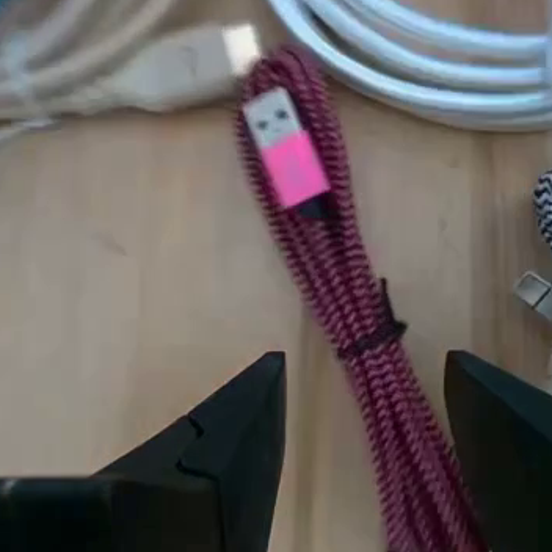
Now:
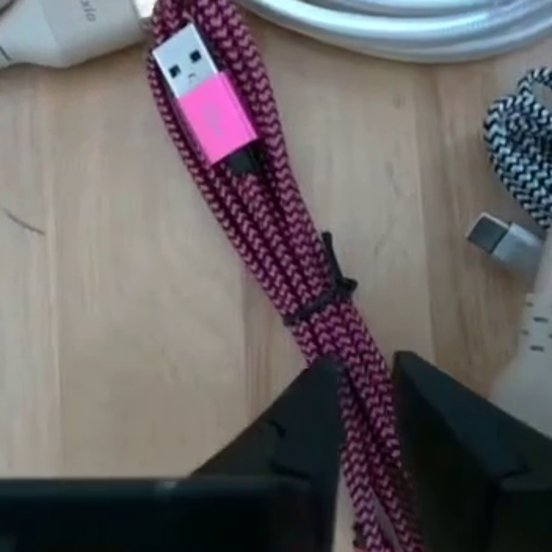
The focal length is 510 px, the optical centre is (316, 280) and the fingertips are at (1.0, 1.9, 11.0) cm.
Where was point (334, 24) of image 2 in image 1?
[405, 93]
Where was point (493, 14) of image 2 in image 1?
[547, 96]
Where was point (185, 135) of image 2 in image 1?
[264, 180]
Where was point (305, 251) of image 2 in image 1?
[362, 293]
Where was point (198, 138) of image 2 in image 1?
[275, 184]
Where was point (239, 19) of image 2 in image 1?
[323, 86]
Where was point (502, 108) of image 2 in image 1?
out of view
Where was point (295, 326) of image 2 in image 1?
[347, 360]
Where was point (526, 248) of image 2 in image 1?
out of view
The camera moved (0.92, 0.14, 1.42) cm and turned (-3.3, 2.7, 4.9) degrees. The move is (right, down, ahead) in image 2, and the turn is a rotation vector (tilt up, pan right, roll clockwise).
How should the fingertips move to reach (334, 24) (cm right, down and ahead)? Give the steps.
In image 1: (405, 93)
Lens distortion: small
With the camera's turn undone = (405, 93) rotated by (3.3, -2.7, -4.9) degrees = (364, 54)
Parallax in x = 364 - 334 = 30 px
Pixels from centre = 364 - 316 = 48 px
Depth = (focal length * move right - pixels from centre * move ahead) / parallax = (510 * 0.92 - 48 * 1.42) / 30 = (469.2 - 68.16) / 30 = 401.04 / 30 = 13.4 cm
Right of the camera = (x - centre x) * depth / focal length = (334 - 316) * 13.4 / 510 = 0.5 cm
Down from the camera = (y - centre y) * depth / focal length = (24 - 280) * 13.4 / 510 = -6.7 cm
Offset = (right, down, depth) - fingertips = (0.5, -6.7, 13.4) - (1.0, 1.9, 11.0) = (-0.5, -8.6, 2.4) cm
Would the fingertips close on that exact spot? no
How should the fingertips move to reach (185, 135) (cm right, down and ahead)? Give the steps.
In image 1: (264, 180)
Lens distortion: small
With the camera's turn undone = (264, 180) rotated by (3.3, -2.7, -4.9) degrees = (229, 154)
Parallax in x = 229 - 185 = 44 px
Pixels from centre = 229 - 316 = -87 px
Depth = (focal length * move right - pixels from centre * move ahead) / parallax = (510 * 0.92 - (-87) * 1.42) / 44 = (469.2 - (-123.54)) / 44 = 592.74 / 44 = 13.5 cm
Right of the camera = (x - centre x) * depth / focal length = (185 - 316) * 13.5 / 510 = -3.5 cm
Down from the camera = (y - centre y) * depth / focal length = (135 - 280) * 13.5 / 510 = -3.8 cm
Offset = (right, down, depth) - fingertips = (-3.5, -3.8, 13.5) - (1.0, 1.9, 11.0) = (-4.5, -5.7, 2.5) cm
Would the fingertips close on that exact spot? no
